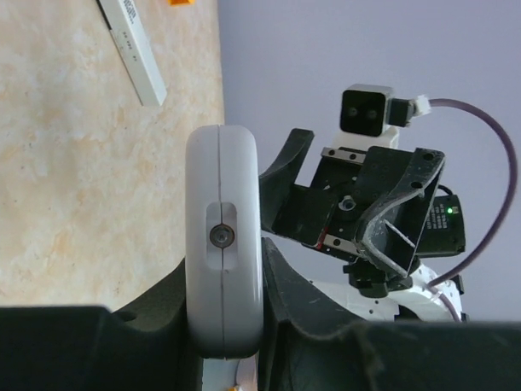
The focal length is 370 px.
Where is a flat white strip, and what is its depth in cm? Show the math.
Pixel: (133, 49)
Endpoints: (119, 53), (148, 41)
Size in the image = sqrt((148 - 119)**2 + (53 - 41)**2) = 31 px
Real size ~ 3.5 cm
Distance from the camera = focal length * real size / size in the image = 370 * 3.5 / 31 = 41.8 cm
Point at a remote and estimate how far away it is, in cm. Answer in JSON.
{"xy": [223, 207], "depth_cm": 8.1}
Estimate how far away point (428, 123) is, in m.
0.776
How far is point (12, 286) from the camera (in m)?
0.272
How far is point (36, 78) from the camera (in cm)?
29.0
